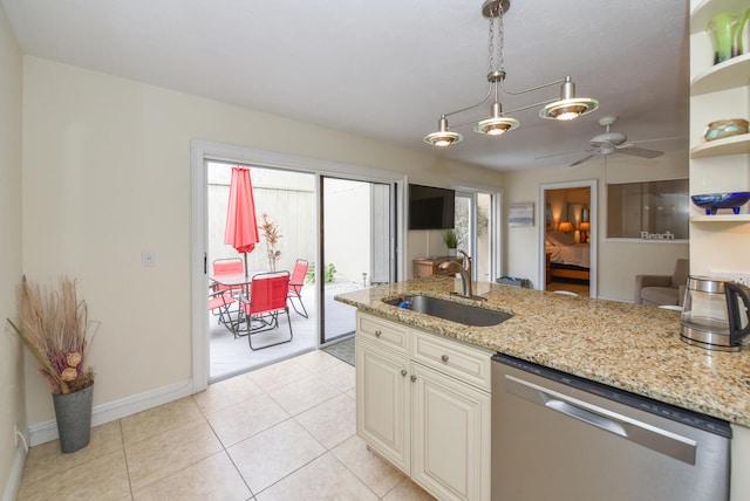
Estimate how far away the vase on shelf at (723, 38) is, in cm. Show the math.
Edge pixels: (719, 14), (728, 59)
Real span ≈ 17.4 cm
Span in the image = sqrt((728 - 719)^2 + (59 - 14)^2) = 46 px
Focal length ≈ 320 px
Depth = focal length * real span / span in the image = 320 * 17.4 / 46 = 121.0 cm
